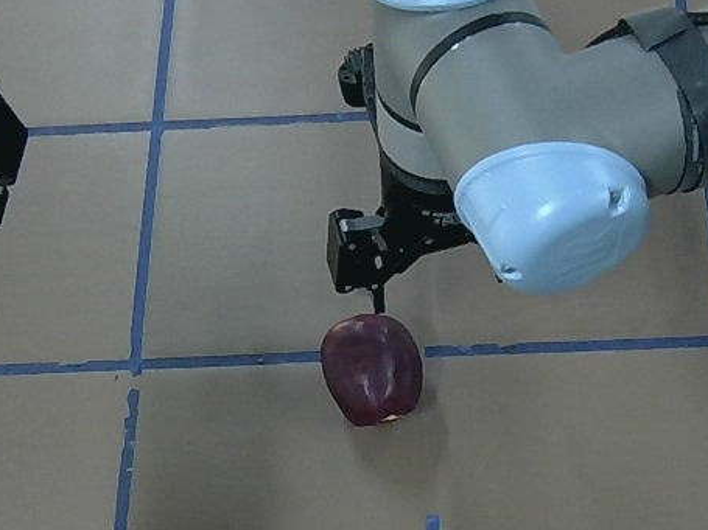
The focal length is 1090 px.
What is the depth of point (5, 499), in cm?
85.4
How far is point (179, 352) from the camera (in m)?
0.897
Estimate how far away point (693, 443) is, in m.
0.840
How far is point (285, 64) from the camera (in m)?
1.015
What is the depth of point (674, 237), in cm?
91.3
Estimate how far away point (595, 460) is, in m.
0.838
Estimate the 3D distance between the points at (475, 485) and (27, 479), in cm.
35.4
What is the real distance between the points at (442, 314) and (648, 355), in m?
0.169
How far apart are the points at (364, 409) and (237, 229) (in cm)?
23.2
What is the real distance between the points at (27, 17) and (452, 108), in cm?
72.2
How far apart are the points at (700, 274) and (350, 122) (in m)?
0.338
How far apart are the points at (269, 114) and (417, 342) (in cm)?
28.6
